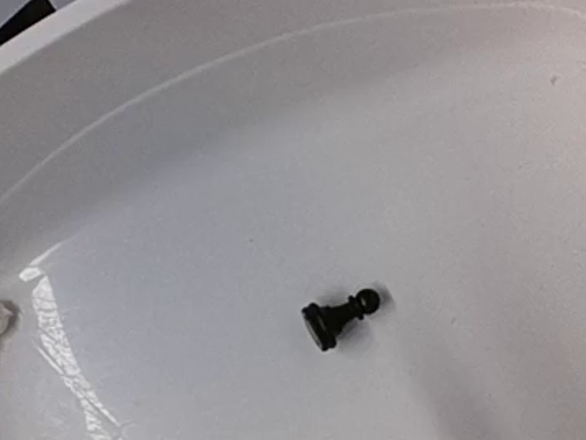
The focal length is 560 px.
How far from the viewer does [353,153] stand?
187 millimetres

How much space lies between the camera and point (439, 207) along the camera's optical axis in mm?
180

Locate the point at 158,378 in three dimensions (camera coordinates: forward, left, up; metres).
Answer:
(0.183, 0.047, -0.054)

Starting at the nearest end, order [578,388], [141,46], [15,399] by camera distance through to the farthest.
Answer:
1. [141,46]
2. [578,388]
3. [15,399]

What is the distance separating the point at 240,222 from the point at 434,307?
0.231ft

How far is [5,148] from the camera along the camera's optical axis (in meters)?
0.149

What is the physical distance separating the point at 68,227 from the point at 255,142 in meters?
0.075

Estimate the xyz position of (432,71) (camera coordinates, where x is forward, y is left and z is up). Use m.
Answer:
(0.184, -0.048, 0.051)

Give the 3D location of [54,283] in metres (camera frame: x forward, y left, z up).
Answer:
(0.194, 0.089, -0.023)

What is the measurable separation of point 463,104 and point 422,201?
38 mm

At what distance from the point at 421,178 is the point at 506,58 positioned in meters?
0.055

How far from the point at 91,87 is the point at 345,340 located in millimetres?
110

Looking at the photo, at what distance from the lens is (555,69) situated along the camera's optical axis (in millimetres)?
182

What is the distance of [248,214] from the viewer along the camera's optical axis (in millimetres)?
188

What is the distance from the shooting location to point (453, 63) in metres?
0.182

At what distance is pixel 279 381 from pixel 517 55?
0.461 feet

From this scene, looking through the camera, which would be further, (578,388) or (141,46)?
(578,388)

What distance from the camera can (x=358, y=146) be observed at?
0.187 m

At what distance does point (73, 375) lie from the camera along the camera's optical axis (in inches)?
7.38

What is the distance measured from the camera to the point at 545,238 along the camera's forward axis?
6.82 inches

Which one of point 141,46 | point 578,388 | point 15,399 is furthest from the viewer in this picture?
point 15,399

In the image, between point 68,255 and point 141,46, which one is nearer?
point 141,46
